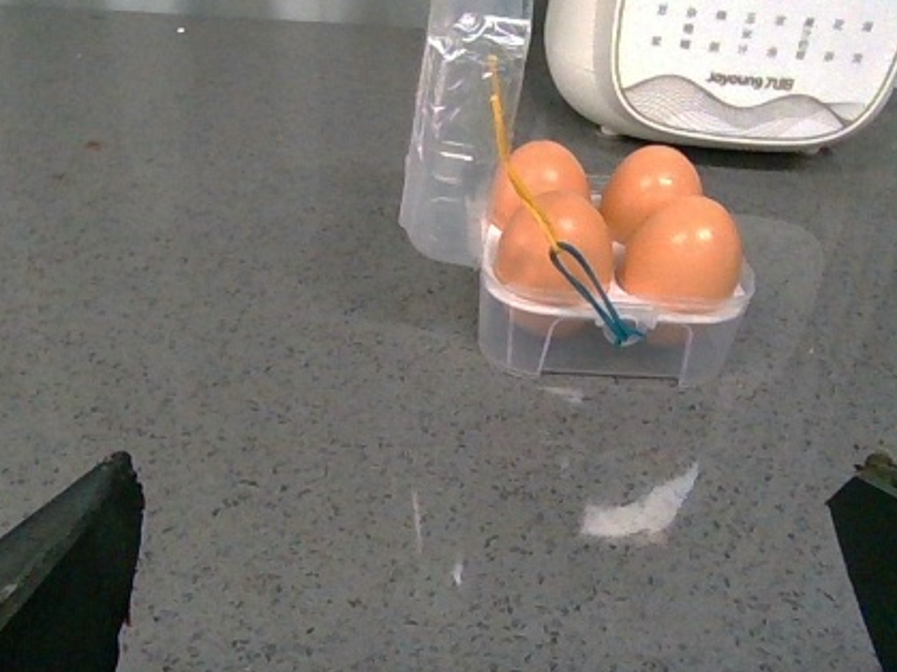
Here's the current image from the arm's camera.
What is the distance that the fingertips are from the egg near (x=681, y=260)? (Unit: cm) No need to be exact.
21 cm
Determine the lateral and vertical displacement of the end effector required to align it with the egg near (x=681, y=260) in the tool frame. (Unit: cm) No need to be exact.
right 8 cm; down 6 cm
